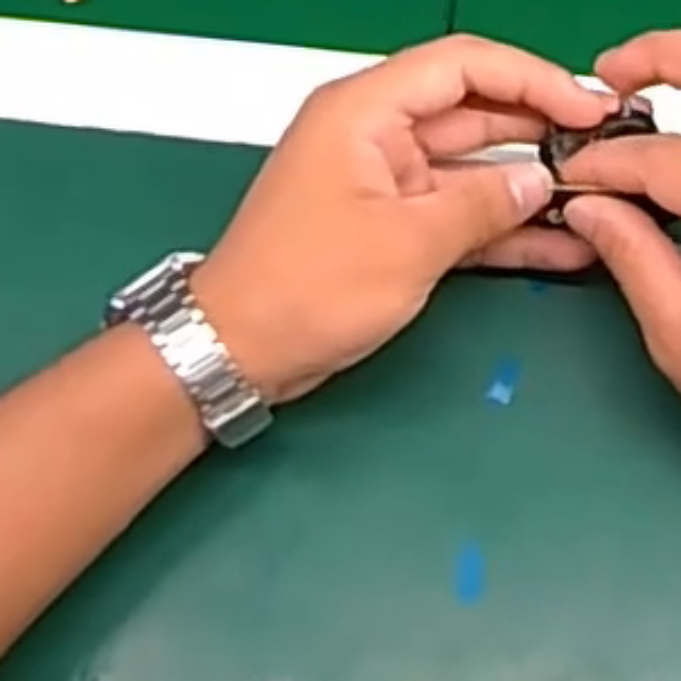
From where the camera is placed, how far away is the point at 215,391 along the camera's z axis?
0.371 metres

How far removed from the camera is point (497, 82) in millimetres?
367

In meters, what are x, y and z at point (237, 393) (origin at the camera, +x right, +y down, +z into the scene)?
(-0.028, 0.015, 0.372)

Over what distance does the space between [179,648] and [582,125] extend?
19.3 cm

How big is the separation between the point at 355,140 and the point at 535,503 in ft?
0.404

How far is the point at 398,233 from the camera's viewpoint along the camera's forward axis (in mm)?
365

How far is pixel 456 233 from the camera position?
1.226 ft

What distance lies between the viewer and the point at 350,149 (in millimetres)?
365

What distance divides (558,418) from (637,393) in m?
0.026

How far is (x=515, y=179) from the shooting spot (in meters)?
0.385

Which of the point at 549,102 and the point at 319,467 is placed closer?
the point at 549,102

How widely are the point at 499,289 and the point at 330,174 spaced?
0.267ft

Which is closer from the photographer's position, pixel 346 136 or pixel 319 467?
pixel 346 136

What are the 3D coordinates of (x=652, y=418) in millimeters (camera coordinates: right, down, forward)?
(97, 24, 394)

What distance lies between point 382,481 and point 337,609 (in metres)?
0.040

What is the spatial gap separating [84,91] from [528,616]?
13.00 inches

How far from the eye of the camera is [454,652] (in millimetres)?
384

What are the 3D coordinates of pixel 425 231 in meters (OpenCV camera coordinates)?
(0.024, -0.031, 0.368)

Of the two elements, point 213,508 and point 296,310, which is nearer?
point 296,310

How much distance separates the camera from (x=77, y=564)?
381 mm

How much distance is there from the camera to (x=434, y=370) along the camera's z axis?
40.9 centimetres
